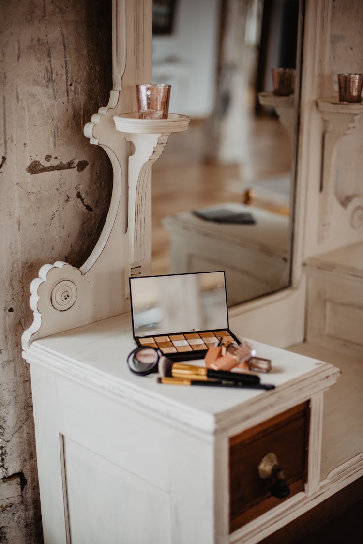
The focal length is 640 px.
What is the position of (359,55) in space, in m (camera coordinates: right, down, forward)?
(0.62, -0.75, 2.23)

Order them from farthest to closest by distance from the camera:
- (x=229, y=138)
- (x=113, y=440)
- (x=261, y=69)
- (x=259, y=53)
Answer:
(x=229, y=138) > (x=259, y=53) > (x=261, y=69) > (x=113, y=440)

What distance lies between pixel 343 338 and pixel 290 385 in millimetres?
959

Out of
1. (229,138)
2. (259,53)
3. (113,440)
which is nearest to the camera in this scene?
(113,440)

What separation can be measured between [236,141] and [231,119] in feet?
0.80

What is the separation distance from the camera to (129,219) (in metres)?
1.61

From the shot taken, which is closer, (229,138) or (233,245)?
(233,245)

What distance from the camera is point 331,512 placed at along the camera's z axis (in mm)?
1549

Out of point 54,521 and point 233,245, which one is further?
point 233,245

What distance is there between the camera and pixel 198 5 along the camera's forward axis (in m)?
8.49

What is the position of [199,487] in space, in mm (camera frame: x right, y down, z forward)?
(33, 399, 1190)

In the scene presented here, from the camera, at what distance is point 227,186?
18.5ft

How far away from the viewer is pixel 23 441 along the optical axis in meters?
1.62

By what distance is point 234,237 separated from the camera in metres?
2.50

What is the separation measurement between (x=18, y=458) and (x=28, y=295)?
0.42 meters

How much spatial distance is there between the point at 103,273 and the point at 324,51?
42.1 inches

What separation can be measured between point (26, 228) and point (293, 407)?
2.38ft

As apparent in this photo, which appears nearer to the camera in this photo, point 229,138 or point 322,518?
point 322,518

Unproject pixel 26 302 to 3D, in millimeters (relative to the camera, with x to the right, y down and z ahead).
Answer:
(-370, 73, 1536)

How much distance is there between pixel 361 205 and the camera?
94.2 inches

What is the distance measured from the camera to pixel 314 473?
1.42m

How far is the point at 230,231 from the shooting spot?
258 centimetres

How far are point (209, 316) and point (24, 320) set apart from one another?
443mm
